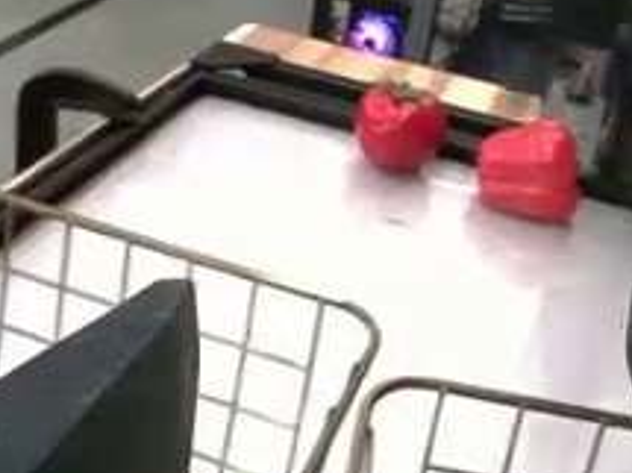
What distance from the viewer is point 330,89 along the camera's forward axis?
84.4 centimetres

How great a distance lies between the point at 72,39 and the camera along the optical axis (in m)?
3.089

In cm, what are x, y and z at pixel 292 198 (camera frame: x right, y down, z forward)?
(-1.7, -2.9, 70.0)

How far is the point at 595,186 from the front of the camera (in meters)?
0.759

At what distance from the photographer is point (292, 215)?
68.0 centimetres

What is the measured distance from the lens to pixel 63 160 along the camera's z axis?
672 mm

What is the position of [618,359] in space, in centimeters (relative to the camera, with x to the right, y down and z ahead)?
(18.4, 7.4, 58.2)

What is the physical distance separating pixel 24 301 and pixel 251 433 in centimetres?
16.6

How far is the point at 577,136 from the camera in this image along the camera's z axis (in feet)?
2.559

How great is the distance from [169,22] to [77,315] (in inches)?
114.35

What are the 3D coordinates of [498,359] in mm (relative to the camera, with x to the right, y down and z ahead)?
(108, 72, 570)

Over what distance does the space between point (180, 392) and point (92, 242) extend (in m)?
0.540

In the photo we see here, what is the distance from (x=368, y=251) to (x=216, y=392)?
0.177 m

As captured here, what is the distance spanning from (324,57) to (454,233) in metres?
0.288

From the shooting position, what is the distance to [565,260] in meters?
0.674

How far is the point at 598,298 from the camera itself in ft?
2.096

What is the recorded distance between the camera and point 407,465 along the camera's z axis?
486 millimetres
